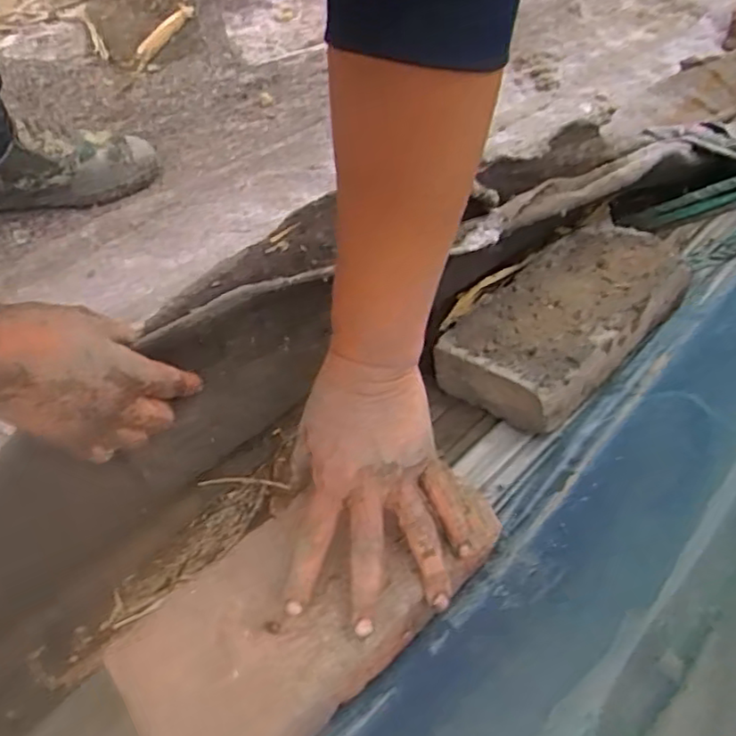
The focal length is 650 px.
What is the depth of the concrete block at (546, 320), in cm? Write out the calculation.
Edges: (648, 233), (475, 406)
True size: about 22.4 cm
Size in pixels = sqrt((648 - 475)^2 + (406 - 233)^2) = 245 px
Distance from the camera = focal length * true size / size in pixels = 650 * 22.4 / 245 = 59.4 cm
